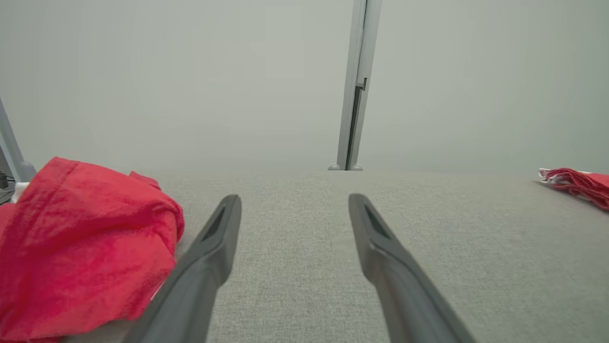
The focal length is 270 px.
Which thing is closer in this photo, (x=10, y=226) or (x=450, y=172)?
(x=10, y=226)

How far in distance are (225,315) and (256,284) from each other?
0.038 meters

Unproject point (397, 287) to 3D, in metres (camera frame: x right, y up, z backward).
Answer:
(0.023, -0.029, -0.066)

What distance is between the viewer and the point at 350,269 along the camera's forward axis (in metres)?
0.266

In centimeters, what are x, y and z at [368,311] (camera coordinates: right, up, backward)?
(5.5, -12.0, -22.6)

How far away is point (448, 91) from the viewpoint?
0.785 m

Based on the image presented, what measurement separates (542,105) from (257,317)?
101.9 cm

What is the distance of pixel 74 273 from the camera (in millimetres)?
198

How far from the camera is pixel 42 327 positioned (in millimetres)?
169

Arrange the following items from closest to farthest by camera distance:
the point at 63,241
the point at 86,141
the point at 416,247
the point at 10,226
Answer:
the point at 10,226
the point at 63,241
the point at 416,247
the point at 86,141

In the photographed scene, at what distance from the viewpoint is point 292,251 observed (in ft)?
0.941

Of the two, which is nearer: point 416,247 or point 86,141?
point 416,247

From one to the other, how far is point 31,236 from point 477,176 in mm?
622

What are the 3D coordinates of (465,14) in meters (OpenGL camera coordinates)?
(0.418, 0.407, -0.707)

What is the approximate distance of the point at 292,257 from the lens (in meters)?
0.278

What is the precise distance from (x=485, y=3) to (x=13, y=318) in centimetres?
100.6

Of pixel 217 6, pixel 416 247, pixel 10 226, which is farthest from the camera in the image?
pixel 217 6

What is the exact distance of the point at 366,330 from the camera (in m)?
0.212

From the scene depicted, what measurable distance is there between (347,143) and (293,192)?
0.469 meters

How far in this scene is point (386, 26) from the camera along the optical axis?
711 millimetres

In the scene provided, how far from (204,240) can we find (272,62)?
0.718 meters

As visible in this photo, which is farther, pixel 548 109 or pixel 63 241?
pixel 548 109

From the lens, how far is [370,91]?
2.544 feet
